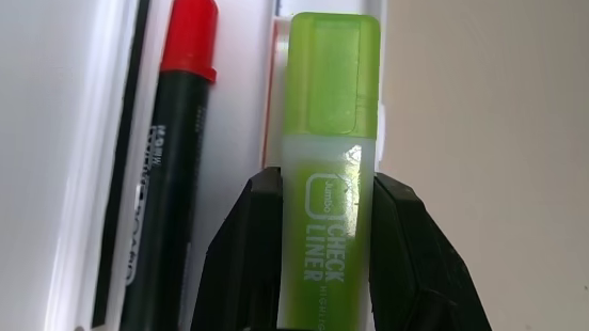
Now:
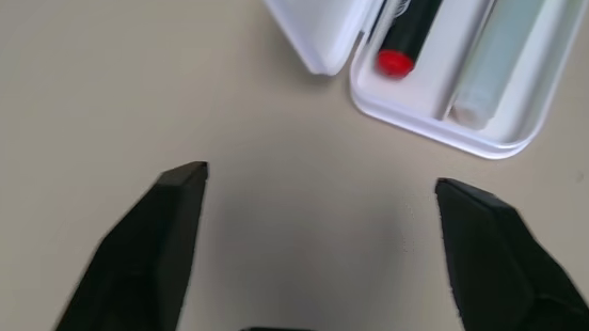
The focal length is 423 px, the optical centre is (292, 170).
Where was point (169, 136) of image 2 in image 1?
out of view
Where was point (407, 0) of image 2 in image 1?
[133, 255]
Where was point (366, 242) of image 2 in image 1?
out of view
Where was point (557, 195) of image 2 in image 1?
out of view
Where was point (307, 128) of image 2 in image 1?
out of view
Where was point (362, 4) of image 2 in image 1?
[64, 290]
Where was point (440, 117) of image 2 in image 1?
out of view
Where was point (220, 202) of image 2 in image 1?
out of view
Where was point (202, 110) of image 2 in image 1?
out of view
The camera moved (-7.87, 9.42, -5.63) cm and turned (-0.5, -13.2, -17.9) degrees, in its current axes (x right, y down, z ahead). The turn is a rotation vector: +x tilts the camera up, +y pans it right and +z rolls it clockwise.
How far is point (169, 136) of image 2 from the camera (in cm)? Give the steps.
Same point in image 1: out of view, so can't triangulate
Depth: about 22.0 cm
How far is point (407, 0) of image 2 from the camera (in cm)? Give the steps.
Same point in image 1: (133, 255)
Lens distortion: small
Corrected for the turn = (133, 255) rotated by (0.5, 13.2, 17.9) degrees = (219, 211)
Shift in y = 211 - 0 = 211 px
Pixels from centre = 211 - 170 = 41 px
Depth = (focal length * move down - pixels from centre * move ahead) / shift = (423 * 9.42 - 41 * (-5.63)) / 211 = (3984.66 - (-230.83)) / 211 = 4215.49 / 211 = 20.0 cm
